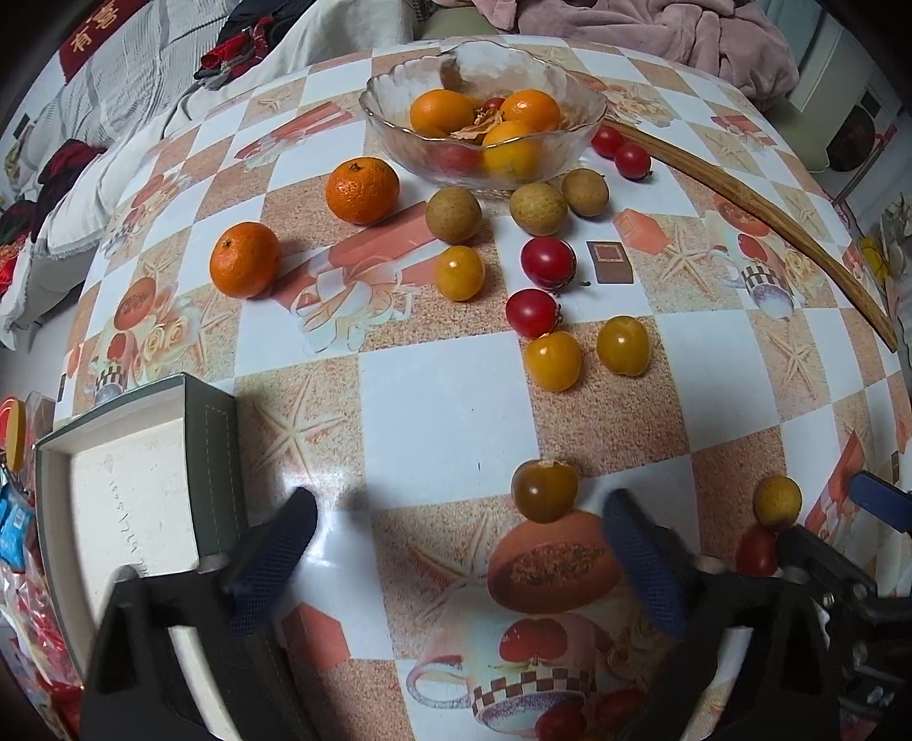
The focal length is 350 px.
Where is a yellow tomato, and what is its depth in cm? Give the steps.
Location: (460, 268)
Edge pixels: (459, 245), (459, 301)
Apparent size = 301 - 245 = 56 px
True size ≈ 2.3 cm
Distance from the camera = focal length * true size / apparent size = 350 * 2.3 / 56 = 14.4 cm
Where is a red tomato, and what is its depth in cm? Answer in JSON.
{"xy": [631, 161], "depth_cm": 15.2}
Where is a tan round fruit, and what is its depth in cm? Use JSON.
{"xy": [454, 212], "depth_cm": 13.7}
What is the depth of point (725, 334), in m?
0.137
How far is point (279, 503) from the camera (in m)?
0.127
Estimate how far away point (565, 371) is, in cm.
12.2
